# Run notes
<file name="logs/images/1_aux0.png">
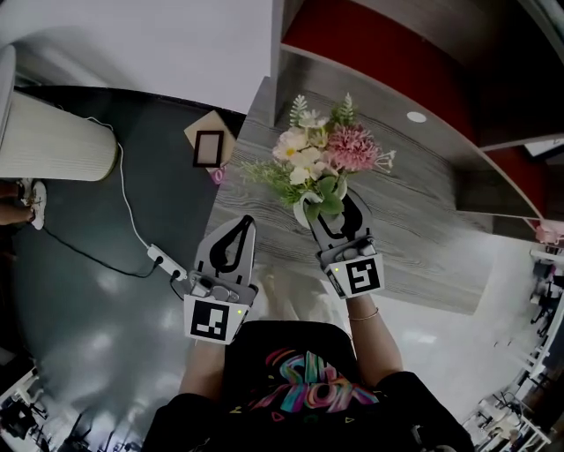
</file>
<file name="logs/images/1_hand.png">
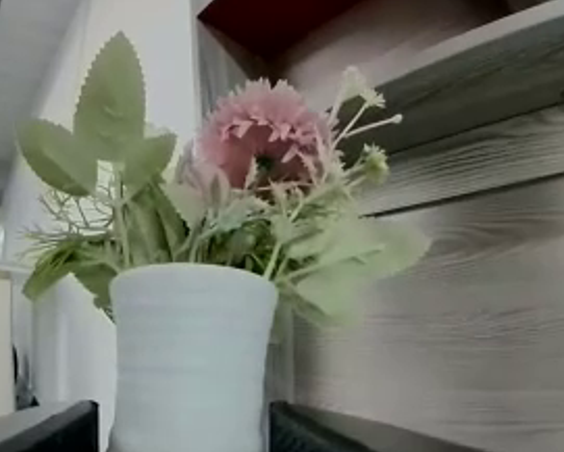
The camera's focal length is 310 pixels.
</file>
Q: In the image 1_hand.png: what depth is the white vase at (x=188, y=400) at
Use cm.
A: 7.2
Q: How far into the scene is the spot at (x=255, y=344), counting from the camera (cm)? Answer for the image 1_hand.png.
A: 8.7
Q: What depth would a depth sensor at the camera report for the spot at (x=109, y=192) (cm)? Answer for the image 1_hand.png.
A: 9.3
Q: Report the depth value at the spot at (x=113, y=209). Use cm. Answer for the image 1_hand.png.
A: 9.3
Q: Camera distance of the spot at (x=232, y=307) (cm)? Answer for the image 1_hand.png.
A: 8.1
